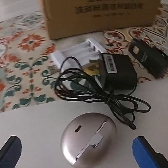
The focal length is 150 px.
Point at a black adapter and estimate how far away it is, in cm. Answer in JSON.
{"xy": [118, 72], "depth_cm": 17.2}
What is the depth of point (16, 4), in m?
0.399
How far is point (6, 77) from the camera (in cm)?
22.3
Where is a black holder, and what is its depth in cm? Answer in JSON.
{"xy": [150, 57], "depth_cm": 19.6}
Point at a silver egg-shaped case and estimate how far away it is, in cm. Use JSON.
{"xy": [88, 141], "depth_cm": 13.5}
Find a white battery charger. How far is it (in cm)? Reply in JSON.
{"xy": [78, 52], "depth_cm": 22.8}
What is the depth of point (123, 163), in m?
0.147
